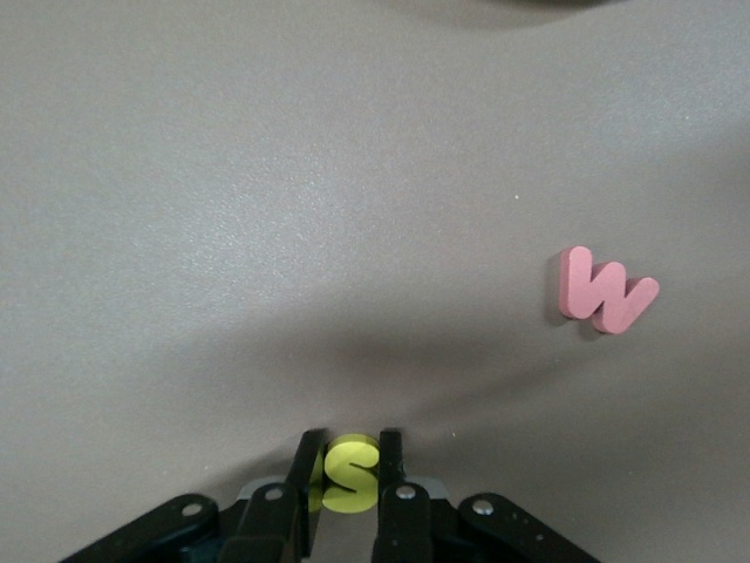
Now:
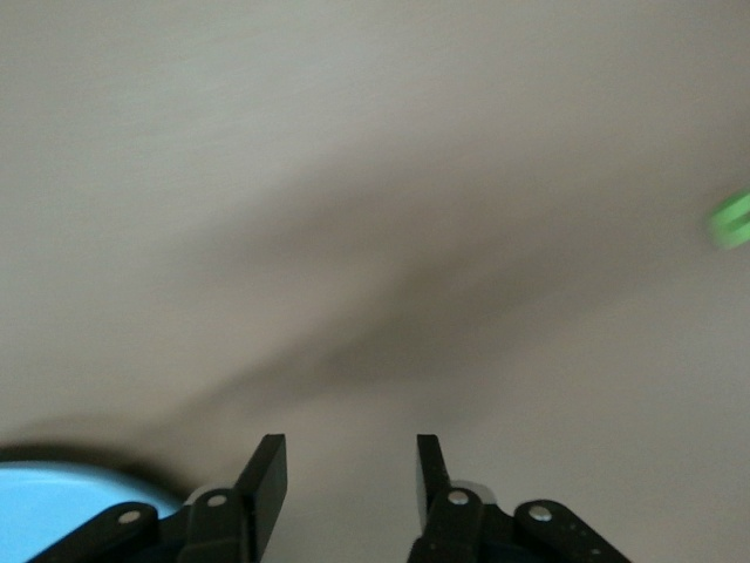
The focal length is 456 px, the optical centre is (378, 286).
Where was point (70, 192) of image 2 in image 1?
out of view
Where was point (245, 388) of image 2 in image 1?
out of view
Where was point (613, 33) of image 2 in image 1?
[362, 331]
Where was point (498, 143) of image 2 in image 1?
[195, 449]
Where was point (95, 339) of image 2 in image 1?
out of view
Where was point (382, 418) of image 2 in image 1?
out of view
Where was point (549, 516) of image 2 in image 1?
on the gripper
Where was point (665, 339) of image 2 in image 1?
out of view
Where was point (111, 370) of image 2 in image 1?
out of view
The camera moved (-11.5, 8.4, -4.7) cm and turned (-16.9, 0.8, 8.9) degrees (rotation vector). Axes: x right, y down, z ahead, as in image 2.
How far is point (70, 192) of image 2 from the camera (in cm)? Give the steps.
Match in image 1: out of view, so can't triangulate
Depth by eye ~ 19.5 cm
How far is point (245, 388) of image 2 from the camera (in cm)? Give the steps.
Match in image 1: out of view, so can't triangulate
Depth by eye ~ 23.0 cm
